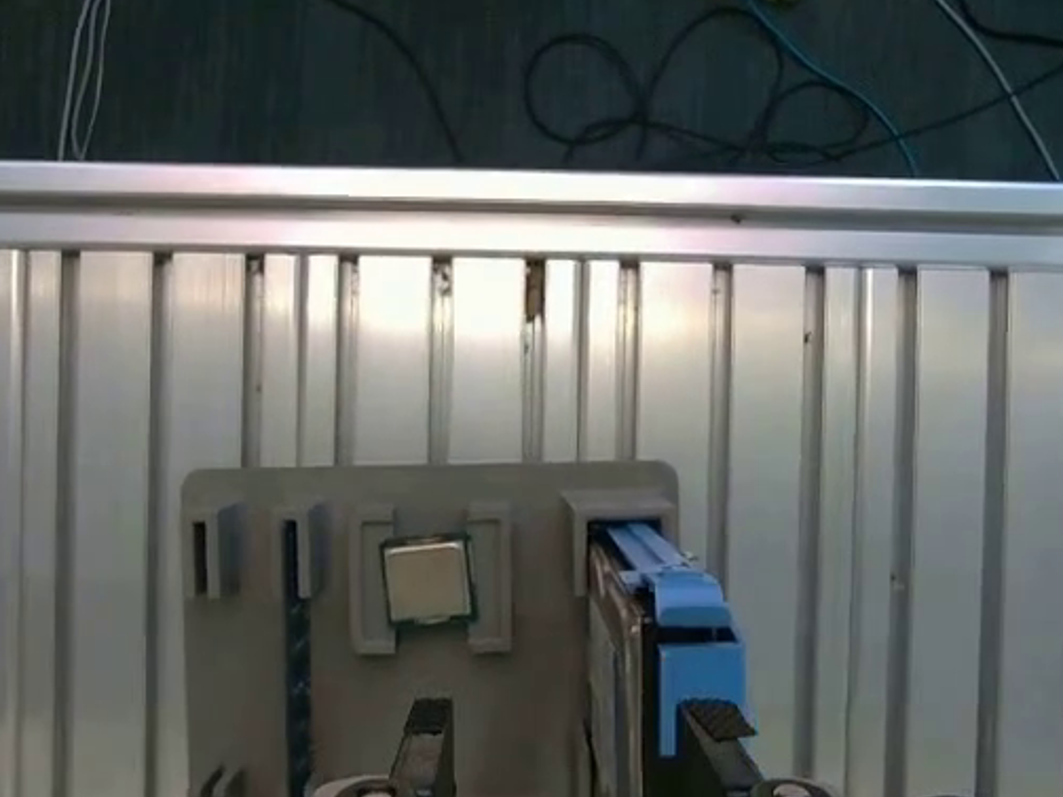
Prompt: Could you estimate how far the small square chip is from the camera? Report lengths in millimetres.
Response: about 336 millimetres

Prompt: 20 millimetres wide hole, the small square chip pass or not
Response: no

